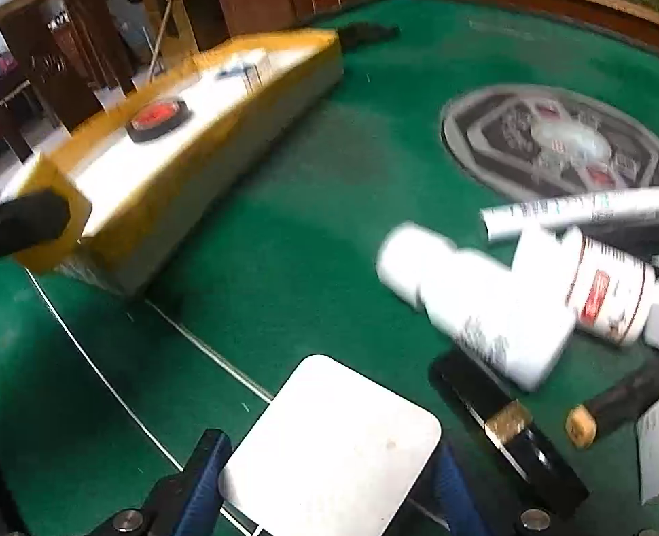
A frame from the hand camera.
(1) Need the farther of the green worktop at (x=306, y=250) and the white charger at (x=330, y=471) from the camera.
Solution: the green worktop
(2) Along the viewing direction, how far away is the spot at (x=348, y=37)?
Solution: 17.3 inches
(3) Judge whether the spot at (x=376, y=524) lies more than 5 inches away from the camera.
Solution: no
